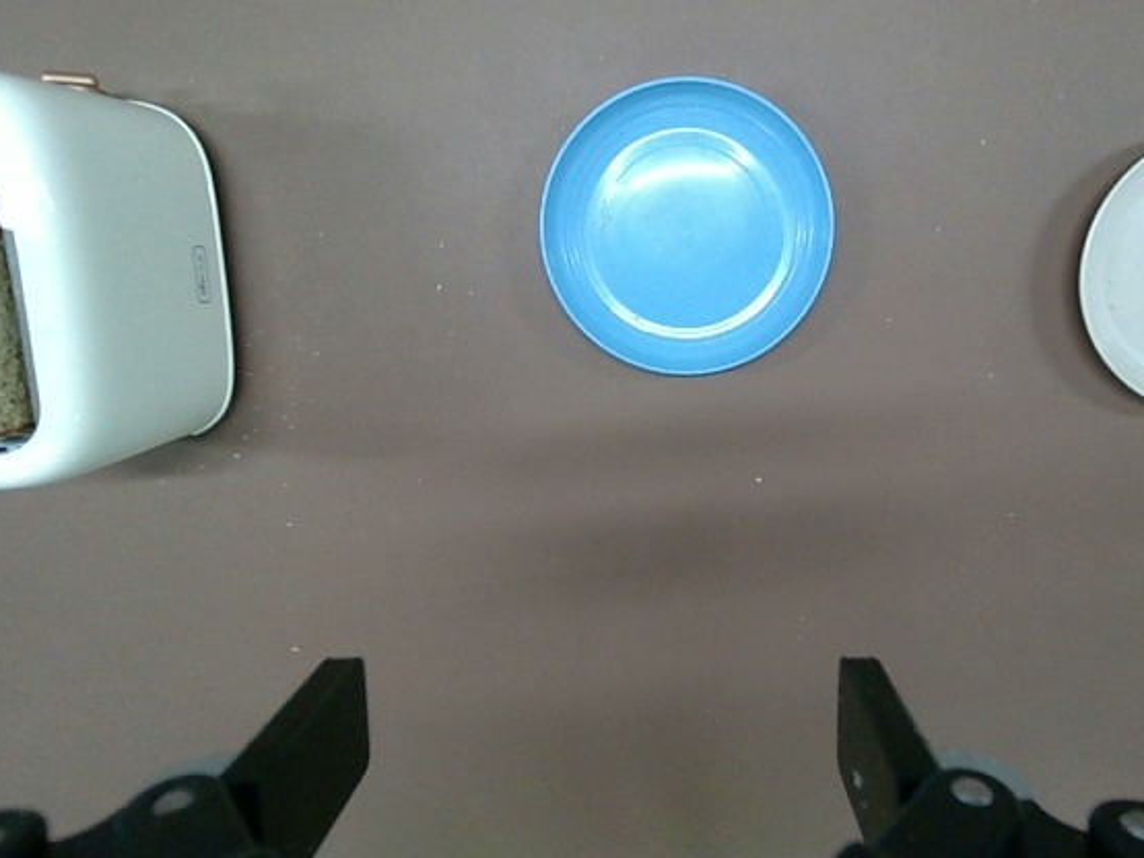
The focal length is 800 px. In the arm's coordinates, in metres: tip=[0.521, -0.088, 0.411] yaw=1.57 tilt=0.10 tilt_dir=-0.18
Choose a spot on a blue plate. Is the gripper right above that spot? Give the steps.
Blue plate: at (687, 223)
Going straight down, the gripper lands at: (652, 351)
Gap right in the picture ≈ 0.026 m
Gap up in the picture ≈ 0.088 m
Picture right, in the arm's axes = (cos(yaw), sin(yaw)) = (cos(1.57), sin(1.57)) = (0.001, 1.000)
Picture up, in the arm's axes = (-sin(yaw), cos(yaw)) = (-1.000, 0.001)
Move = gap right × picture right + gap up × picture up = 0.026 × (0.001, 1.000) + 0.088 × (-1.000, 0.001) = (-0.088, 0.026) m
Target = tip + move = (0.521, -0.088) + (-0.088, 0.026) = (0.433, -0.062) m
Length of the move = √((-0.088)² + 0.026²) = 0.092 m
Lined up (within 0.02 m)? 0.092 ≥ 0.02, so no
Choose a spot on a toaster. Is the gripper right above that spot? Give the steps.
Toaster: at (114, 291)
Going straight down, the gripper lands at: (652, 351)
Gap right in the picture ≈ -0.297 m
Gap up in the picture ≈ 0.058 m
Picture right, in the arm's axes = (cos(yaw), sin(yaw)) = (cos(1.57), sin(1.57)) = (0.001, 1.000)
Picture up, in the arm's axes = (-sin(yaw), cos(yaw)) = (-1.000, 0.001)
Move = gap right × picture right + gap up × picture up = -0.297 × (0.001, 1.000) + 0.058 × (-1.000, 0.001) = (-0.058, -0.297) m
Target = tip + move = (0.521, -0.088) + (-0.058, -0.297) = (0.463, -0.385) m
Length of the move = √((-0.058)² + (-0.297)²) = 0.303 m
Lined up (within 0.02 m)? 0.303 ≥ 0.02, so no
